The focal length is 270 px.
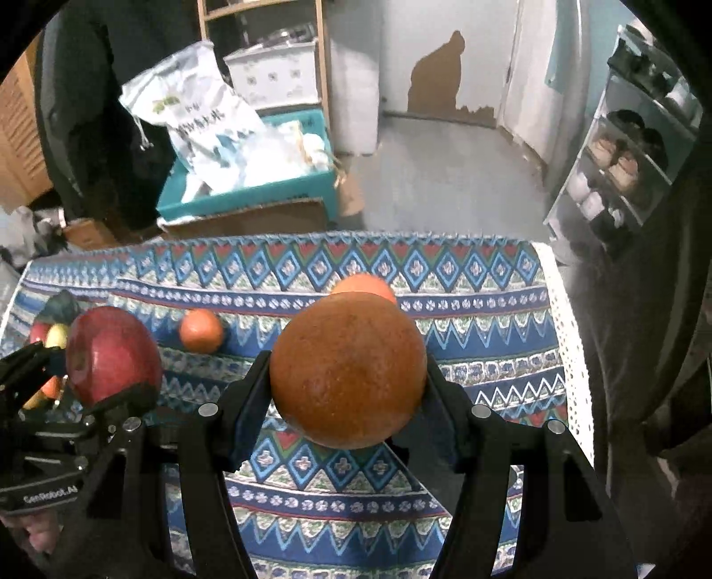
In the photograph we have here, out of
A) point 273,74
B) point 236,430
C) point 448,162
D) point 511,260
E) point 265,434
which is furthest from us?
point 448,162

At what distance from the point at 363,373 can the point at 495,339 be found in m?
0.241

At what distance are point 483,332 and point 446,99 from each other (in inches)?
59.88

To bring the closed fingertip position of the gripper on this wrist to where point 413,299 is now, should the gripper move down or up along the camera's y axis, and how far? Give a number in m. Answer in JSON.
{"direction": "up", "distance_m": 0.025}

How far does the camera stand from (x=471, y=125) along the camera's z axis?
130.5 centimetres

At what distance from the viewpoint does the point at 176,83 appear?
359 millimetres

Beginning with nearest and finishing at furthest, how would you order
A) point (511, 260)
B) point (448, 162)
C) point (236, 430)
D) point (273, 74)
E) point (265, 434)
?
point (236, 430) < point (265, 434) < point (511, 260) < point (273, 74) < point (448, 162)

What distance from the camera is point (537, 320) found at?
0.846ft

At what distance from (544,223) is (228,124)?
1123 millimetres

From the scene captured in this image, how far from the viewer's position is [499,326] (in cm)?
26.9

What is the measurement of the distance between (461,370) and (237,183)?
488 millimetres

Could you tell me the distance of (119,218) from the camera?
0.728 metres

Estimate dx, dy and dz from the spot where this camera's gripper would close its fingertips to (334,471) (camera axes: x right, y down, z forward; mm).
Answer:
(-10, 131, 81)

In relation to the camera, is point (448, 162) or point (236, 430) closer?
point (236, 430)

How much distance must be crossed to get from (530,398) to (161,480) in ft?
0.981

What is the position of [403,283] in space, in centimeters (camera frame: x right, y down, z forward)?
(6.5, -0.5, 29.8)

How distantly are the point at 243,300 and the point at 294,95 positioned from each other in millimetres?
548

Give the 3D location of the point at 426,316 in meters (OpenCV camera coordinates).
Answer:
(0.089, 0.031, 0.286)

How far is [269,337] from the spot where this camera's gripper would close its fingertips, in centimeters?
17.5

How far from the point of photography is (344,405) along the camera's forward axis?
83mm

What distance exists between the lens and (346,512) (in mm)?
185

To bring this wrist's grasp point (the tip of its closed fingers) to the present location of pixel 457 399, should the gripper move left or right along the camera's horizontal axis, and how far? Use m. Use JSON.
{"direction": "right", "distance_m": 0.037}

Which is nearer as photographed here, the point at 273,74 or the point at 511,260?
the point at 511,260

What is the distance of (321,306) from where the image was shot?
0.330ft

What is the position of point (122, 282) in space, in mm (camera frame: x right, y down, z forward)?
(-308, -8, 289)

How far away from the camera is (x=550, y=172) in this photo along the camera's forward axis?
91.5cm

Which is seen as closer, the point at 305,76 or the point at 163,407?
the point at 163,407
